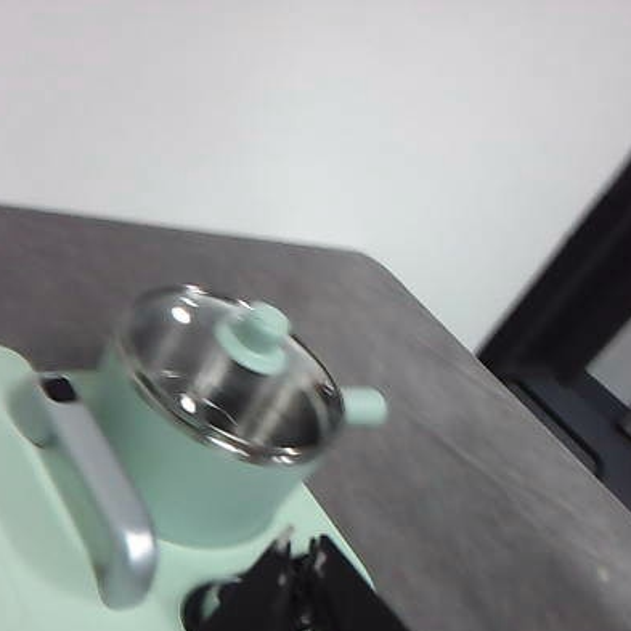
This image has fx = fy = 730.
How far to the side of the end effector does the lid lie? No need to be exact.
Left by 6 cm.
